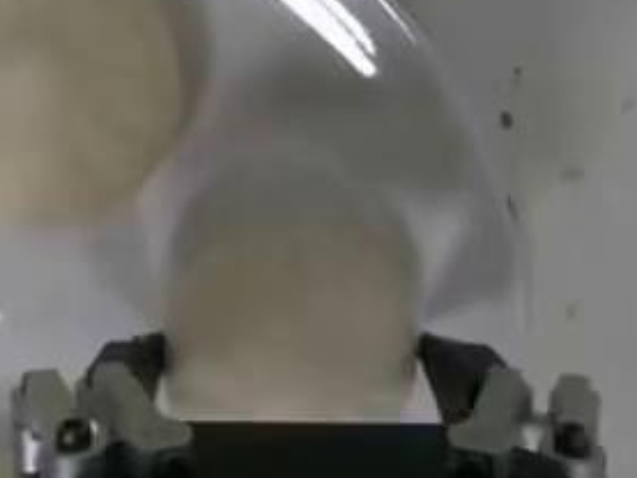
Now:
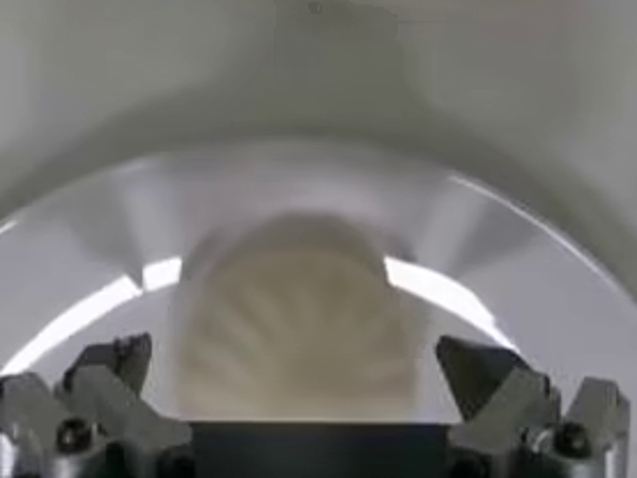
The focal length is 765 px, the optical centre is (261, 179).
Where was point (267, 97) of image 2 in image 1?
out of view
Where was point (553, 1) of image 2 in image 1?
out of view
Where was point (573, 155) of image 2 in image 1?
out of view
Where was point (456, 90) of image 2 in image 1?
out of view
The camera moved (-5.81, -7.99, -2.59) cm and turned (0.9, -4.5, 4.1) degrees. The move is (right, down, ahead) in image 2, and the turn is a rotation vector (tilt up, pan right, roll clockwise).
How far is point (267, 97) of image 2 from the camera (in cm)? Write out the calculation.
Same point in image 1: out of view, so can't triangulate
Estimated depth ≈ 26.2 cm
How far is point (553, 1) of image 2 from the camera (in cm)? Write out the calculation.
Same point in image 1: out of view, so can't triangulate
Estimated depth ≈ 27.2 cm
